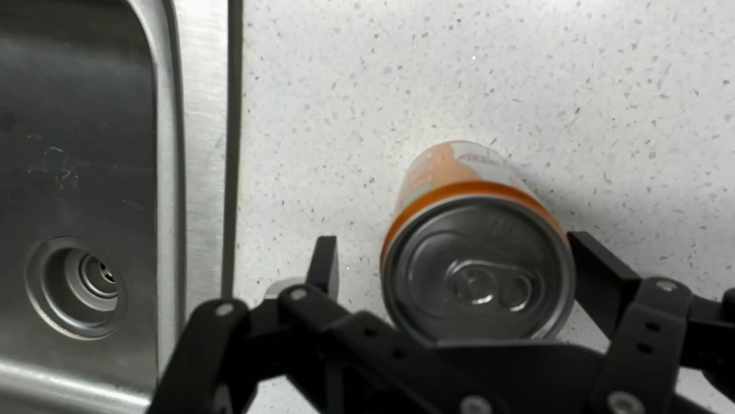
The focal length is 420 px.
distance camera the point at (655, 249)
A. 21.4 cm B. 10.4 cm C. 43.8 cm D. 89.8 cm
A
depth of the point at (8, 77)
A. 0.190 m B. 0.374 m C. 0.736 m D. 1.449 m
B
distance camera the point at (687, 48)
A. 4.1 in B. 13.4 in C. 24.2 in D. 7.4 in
D
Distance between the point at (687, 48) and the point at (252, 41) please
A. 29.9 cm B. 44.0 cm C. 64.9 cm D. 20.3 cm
D
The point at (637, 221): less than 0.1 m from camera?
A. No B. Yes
A
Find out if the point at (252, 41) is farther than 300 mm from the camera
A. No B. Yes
A
